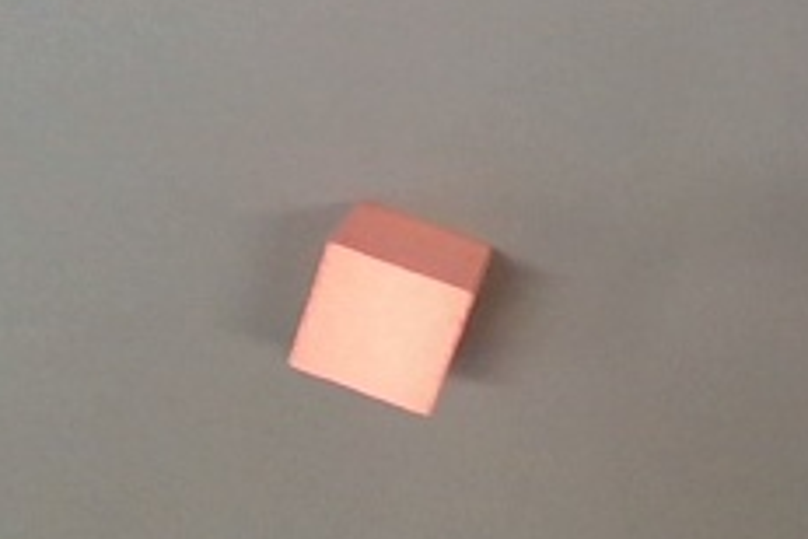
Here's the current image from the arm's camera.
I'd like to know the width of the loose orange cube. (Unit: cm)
6.6

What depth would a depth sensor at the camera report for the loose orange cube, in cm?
55.8

